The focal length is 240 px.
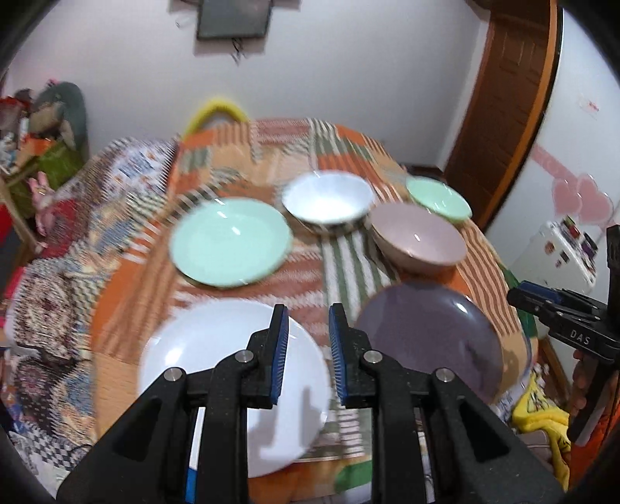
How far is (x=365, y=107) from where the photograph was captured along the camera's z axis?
1.491 meters

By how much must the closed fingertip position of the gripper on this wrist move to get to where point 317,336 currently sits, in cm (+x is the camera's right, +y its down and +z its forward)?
(0.7, 5.9, 11.9)

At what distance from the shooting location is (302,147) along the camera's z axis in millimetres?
655

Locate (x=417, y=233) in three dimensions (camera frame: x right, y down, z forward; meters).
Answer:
(0.175, -0.029, 0.362)

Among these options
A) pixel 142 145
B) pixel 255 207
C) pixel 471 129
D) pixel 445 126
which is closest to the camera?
pixel 255 207

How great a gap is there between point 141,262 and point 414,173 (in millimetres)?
2311

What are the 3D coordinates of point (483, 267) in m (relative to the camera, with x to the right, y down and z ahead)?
(0.301, 0.029, 0.337)

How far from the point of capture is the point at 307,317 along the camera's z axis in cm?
26.4

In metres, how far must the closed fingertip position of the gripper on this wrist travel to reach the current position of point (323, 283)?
0.164

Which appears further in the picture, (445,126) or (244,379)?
(445,126)

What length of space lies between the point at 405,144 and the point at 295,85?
1143 millimetres

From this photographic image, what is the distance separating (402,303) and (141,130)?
1595mm

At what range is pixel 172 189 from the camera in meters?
0.519

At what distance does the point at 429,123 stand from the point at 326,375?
2.288m

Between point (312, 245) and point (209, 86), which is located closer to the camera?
point (312, 245)

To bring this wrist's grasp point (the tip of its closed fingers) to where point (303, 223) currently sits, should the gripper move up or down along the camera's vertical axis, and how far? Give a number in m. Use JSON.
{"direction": "up", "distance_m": 0.075}

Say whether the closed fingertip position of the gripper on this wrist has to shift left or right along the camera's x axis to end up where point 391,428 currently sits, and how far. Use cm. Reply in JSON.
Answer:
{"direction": "right", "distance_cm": 2.1}

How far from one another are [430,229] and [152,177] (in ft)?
2.234

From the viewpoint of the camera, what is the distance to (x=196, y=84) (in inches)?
39.50

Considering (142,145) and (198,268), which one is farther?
(142,145)

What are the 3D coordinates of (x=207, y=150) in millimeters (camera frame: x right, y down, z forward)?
(-308, -300, 616)

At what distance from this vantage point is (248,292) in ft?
0.940

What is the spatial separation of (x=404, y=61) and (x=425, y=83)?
11.92 inches

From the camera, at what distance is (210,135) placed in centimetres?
66.3

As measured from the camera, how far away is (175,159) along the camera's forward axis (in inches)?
23.73

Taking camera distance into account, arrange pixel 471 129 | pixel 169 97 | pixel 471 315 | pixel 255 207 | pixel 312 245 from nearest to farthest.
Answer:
pixel 471 315 → pixel 312 245 → pixel 255 207 → pixel 169 97 → pixel 471 129

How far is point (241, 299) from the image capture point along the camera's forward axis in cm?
27.8
